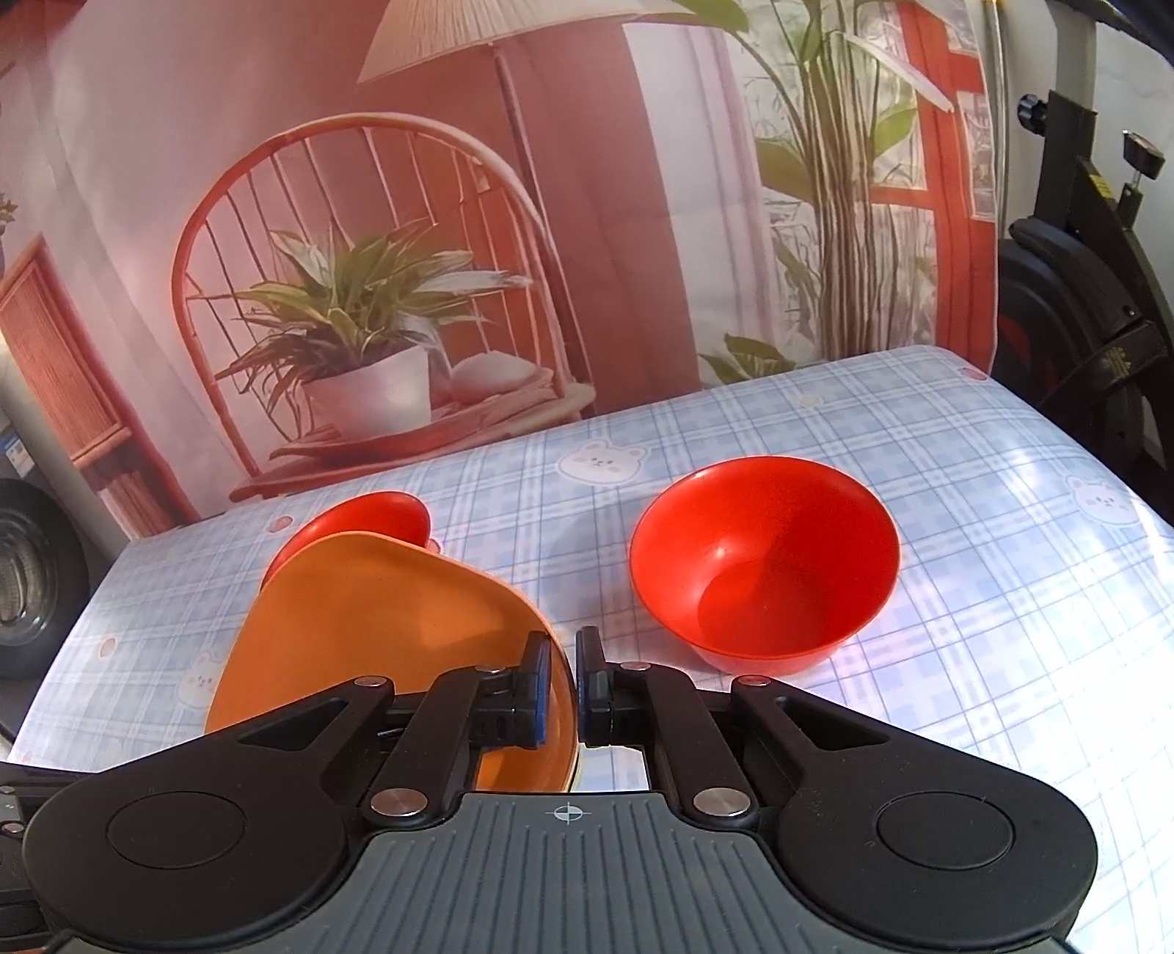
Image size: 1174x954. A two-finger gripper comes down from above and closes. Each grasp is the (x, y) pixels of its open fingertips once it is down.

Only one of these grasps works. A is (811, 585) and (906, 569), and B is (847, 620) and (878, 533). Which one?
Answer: A

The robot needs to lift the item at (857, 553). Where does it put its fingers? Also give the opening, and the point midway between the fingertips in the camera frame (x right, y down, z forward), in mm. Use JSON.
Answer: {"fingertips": [[763, 740], [768, 638]], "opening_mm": 49, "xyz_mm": [82, 70, 202]}

